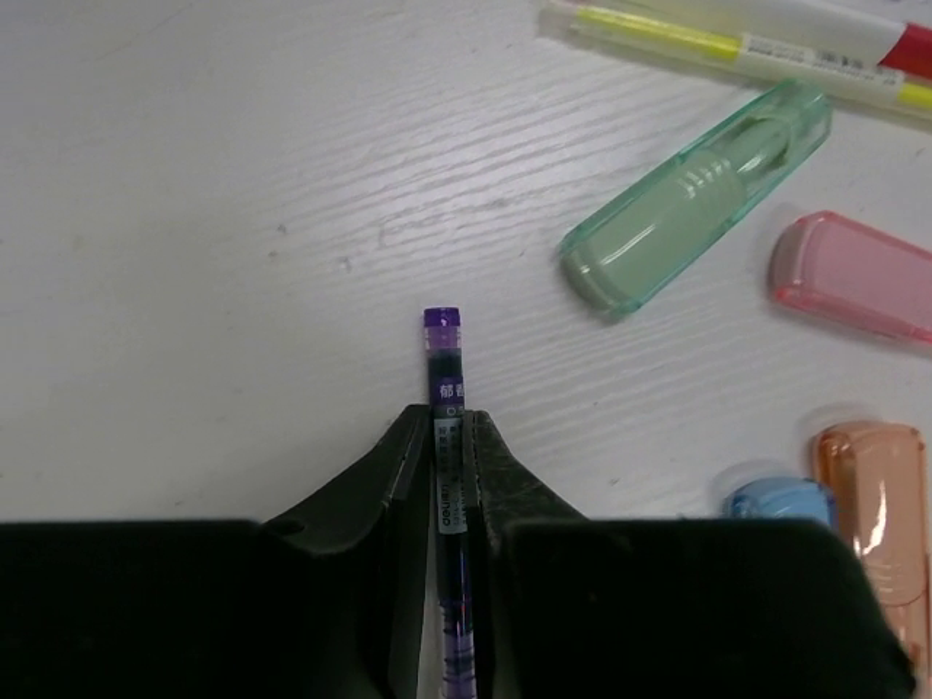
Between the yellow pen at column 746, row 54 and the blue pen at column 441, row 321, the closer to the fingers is the blue pen.
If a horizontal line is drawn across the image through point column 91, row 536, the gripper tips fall above it.
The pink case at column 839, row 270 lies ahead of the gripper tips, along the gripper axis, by 32 millimetres.
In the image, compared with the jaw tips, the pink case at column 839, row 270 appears higher.
